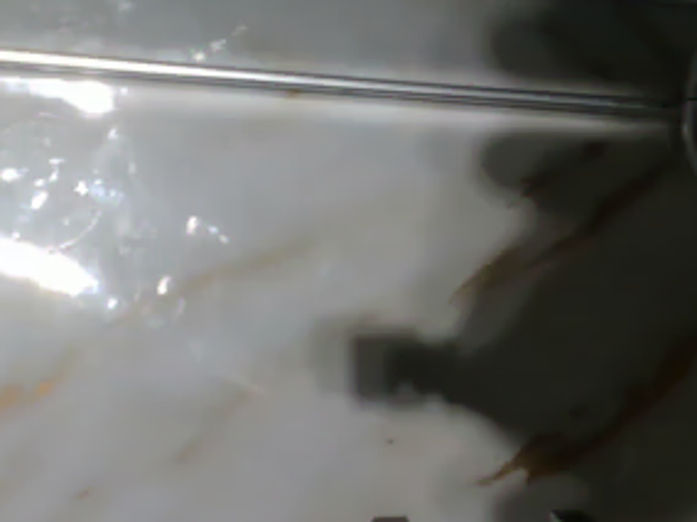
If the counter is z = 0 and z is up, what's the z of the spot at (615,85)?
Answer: Around 0.019 metres
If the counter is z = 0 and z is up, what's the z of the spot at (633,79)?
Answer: Around 0.026 metres
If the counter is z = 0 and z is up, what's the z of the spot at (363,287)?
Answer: Around 0.000 metres
